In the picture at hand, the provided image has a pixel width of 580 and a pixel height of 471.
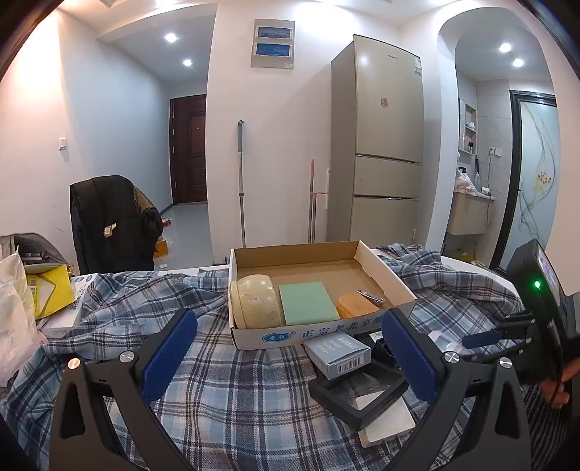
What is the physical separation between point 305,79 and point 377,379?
1.837 metres

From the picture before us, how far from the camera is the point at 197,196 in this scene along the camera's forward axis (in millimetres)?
4029

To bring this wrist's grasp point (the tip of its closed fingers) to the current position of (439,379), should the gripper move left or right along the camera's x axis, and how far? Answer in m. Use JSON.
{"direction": "right", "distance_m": 0.051}

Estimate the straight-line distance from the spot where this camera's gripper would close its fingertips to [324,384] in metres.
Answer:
0.107

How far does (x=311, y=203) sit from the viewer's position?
151.6 cm

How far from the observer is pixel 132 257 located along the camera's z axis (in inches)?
44.83

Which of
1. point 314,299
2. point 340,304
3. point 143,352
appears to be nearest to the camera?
point 143,352

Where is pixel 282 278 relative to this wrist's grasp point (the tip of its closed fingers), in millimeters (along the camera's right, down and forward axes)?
(-11, 22, 238)

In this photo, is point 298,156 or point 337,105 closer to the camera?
point 337,105

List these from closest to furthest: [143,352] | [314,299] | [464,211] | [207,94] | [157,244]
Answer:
[143,352] → [314,299] → [207,94] → [464,211] → [157,244]

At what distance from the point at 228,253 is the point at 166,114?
342.2cm

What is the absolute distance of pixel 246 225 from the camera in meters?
1.728

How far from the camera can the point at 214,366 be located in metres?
0.209

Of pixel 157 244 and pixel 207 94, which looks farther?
pixel 157 244

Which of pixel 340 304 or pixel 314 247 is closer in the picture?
pixel 340 304

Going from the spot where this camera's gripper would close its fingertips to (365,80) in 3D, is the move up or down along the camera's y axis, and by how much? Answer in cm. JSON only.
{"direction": "up", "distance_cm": 100.4}

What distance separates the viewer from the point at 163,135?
3241 millimetres

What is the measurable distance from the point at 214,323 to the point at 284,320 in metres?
0.092

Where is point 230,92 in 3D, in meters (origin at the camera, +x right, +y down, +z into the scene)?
(-0.438, -1.122, 1.328)

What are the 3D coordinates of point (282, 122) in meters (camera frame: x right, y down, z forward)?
(-0.055, -0.911, 1.482)

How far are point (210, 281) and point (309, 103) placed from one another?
1606 millimetres

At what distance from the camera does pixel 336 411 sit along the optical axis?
14.2 cm

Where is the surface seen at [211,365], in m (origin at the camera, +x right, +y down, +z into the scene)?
(-0.087, 0.133, 0.210)

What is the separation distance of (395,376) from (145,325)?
290 mm

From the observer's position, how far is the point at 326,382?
17.6 cm

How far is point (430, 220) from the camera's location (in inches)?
60.43

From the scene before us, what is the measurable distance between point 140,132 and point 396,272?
348.1 cm
